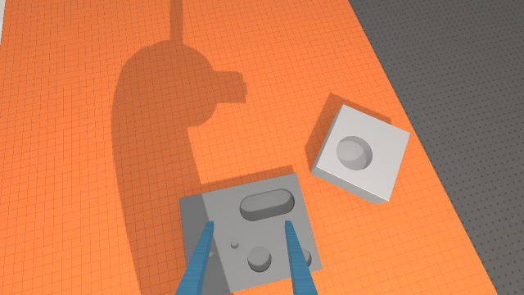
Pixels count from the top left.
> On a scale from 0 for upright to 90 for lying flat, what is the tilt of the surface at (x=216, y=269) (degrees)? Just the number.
90
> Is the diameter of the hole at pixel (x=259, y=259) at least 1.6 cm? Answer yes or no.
Yes.
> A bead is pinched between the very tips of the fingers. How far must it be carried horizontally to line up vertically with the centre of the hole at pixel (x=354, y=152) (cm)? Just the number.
18.1
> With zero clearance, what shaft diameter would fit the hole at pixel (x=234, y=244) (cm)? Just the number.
1.1
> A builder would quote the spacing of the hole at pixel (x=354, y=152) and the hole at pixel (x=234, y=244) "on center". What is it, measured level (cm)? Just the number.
21.7
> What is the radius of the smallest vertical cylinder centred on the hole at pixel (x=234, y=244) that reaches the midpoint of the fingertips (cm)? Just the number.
3.7
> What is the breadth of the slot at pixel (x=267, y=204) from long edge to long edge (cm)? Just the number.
3.8
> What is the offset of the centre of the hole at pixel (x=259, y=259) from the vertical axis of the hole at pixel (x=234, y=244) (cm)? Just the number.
3.9
